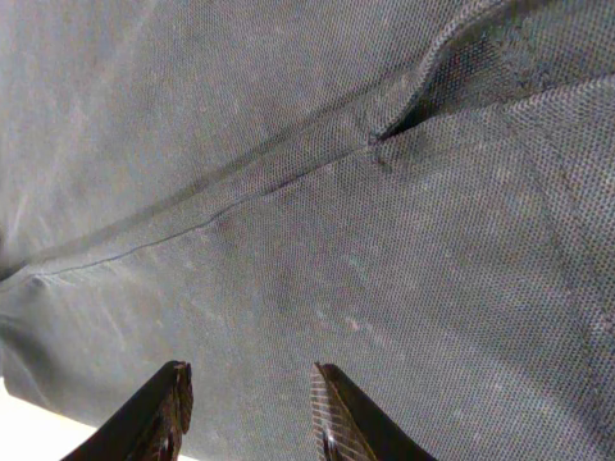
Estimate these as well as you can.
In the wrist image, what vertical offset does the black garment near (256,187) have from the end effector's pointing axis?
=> up 0.024 meters
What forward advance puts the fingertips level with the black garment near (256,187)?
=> roughly 0.067 meters
